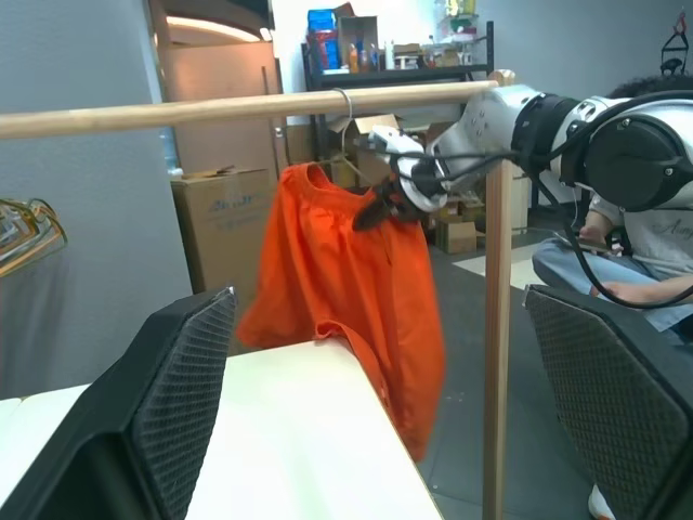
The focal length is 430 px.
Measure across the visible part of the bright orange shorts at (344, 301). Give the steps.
True size ≈ 27.9 cm
Endpoints: (258, 276), (441, 329)
Size in pixels = √((441 − 258)² + (329 − 276)²) = 191 px
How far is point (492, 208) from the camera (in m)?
0.624
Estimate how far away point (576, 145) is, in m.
0.313
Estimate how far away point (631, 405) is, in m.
0.066
